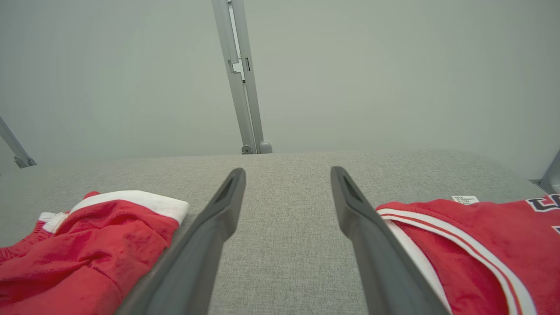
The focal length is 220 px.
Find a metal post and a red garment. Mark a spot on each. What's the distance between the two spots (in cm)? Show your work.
Metal post: pixel (240, 87), depth ≈ 63.5 cm
Red garment: pixel (472, 245), depth ≈ 16.1 cm
Difference across the image ≈ 37.9 cm
Depth difference = 63.5 − 16.1 = 47.4 cm
Straight-line distance = √(difference across the image² + depth difference²) = √(37.9² + 47.4²) = 60.7 cm
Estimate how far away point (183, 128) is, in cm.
71.8
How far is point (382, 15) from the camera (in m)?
0.506
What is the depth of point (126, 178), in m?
0.365
